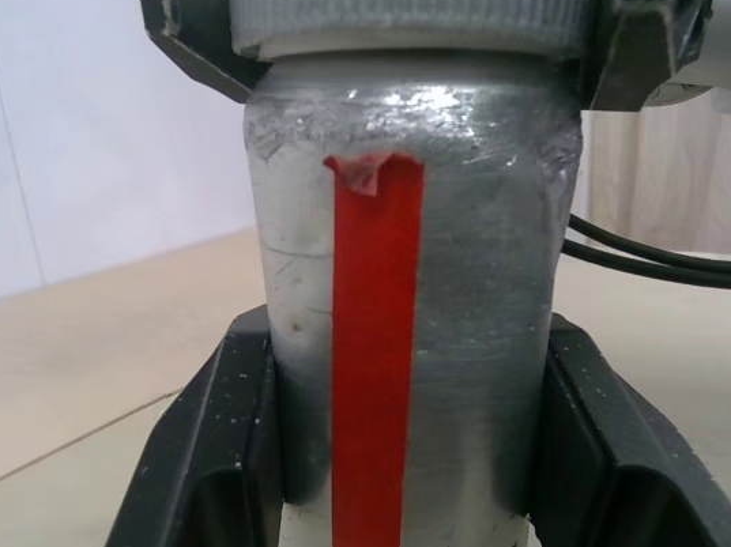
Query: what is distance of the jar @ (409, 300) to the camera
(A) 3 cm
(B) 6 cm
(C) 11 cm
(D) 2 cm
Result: (B) 6 cm
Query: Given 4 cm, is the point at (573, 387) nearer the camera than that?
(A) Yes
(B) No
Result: (B) No
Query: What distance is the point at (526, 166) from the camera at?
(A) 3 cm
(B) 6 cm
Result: (B) 6 cm
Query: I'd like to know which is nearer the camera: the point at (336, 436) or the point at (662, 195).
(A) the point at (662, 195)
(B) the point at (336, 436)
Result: (B) the point at (336, 436)
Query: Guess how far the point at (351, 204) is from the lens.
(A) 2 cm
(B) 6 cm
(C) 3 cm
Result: (B) 6 cm
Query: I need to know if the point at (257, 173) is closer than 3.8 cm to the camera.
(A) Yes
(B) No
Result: (B) No
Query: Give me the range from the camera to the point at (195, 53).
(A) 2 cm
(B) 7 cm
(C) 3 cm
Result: (B) 7 cm
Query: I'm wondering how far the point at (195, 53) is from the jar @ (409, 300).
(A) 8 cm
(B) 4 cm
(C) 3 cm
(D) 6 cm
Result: (B) 4 cm
